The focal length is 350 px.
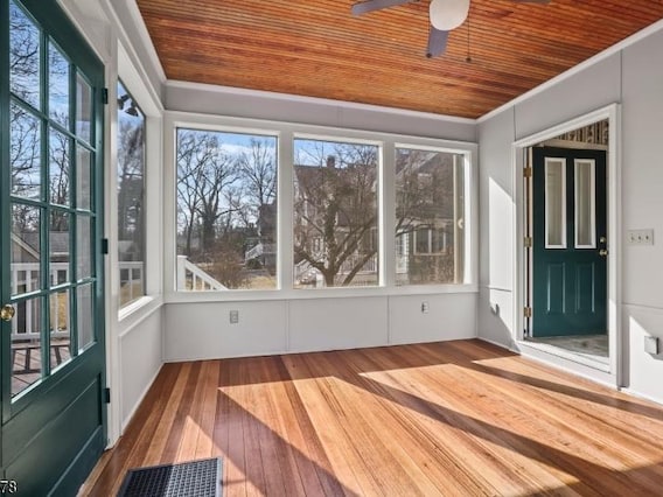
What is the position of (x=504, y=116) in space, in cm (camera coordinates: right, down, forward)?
(199, -152, 408)

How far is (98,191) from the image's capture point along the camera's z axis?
6.52 ft

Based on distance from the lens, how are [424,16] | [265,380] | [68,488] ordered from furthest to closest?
[265,380] → [424,16] → [68,488]

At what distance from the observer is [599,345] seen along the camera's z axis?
384 centimetres

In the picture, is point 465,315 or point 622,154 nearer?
point 622,154

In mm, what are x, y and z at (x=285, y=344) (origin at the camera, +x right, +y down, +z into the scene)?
(-500, 1042, 3798)

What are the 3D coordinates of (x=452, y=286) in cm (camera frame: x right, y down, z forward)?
(150, 47, 439)

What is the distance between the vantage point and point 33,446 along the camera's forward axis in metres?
1.35

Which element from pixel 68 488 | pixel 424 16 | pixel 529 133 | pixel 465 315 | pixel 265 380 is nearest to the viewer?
pixel 68 488

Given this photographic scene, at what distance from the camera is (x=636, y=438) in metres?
2.17

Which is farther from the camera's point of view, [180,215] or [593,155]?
[593,155]

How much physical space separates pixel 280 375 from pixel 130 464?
1.45m

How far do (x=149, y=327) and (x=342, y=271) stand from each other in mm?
2040

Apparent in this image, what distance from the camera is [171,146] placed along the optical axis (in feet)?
11.3

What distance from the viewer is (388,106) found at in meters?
4.12

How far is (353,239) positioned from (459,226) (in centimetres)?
146

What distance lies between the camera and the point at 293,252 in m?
3.84

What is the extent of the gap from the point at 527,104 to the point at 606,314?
2.72 metres

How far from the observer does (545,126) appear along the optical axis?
3.56m

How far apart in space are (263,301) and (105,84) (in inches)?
92.4

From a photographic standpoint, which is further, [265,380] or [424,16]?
[265,380]

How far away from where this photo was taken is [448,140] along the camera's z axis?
441 cm

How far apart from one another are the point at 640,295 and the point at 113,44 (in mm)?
4101
